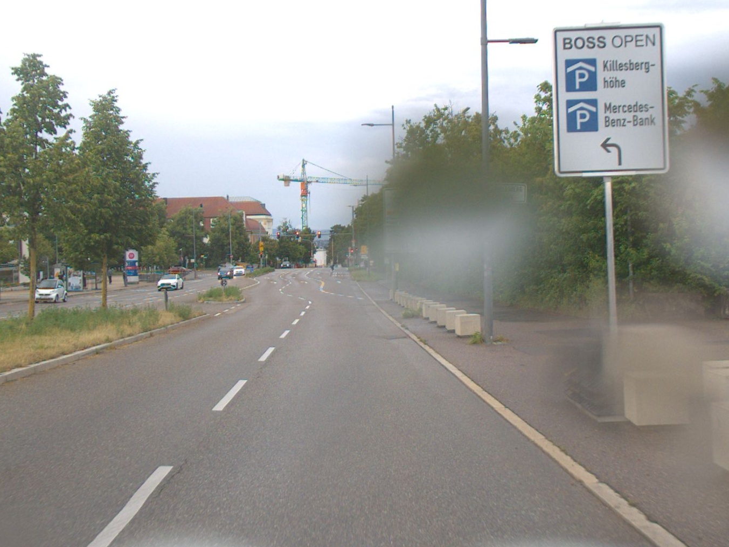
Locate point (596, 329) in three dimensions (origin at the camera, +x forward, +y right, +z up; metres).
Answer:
(20.65, 5.49, -1.27)

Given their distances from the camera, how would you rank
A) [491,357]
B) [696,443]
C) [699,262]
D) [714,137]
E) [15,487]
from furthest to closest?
1. [714,137]
2. [699,262]
3. [491,357]
4. [696,443]
5. [15,487]

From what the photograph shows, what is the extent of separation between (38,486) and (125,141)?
78.0 ft

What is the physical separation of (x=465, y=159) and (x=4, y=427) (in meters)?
42.3

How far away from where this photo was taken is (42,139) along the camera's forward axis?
2202 centimetres

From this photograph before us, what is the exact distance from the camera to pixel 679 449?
298 inches

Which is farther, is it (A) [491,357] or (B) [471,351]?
(B) [471,351]

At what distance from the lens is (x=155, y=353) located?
677 inches

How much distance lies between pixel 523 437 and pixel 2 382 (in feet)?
24.5

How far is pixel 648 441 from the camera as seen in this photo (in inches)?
317

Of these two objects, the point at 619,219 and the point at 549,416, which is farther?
the point at 619,219

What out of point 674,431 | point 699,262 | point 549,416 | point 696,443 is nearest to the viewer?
point 696,443

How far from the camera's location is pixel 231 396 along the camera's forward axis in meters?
11.3

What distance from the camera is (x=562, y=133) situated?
9.77 meters

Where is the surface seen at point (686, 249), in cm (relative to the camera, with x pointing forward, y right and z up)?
(2312, 854, 60)

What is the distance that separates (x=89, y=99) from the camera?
29.0m

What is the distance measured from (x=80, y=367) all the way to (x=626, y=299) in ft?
50.2

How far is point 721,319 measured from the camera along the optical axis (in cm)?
2188

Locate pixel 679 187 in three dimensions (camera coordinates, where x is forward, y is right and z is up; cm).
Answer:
(2347, 848, 221)

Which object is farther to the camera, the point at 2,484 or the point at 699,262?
the point at 699,262

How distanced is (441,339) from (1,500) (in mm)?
14762

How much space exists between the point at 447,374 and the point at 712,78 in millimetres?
17535

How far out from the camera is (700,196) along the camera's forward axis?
22734 millimetres
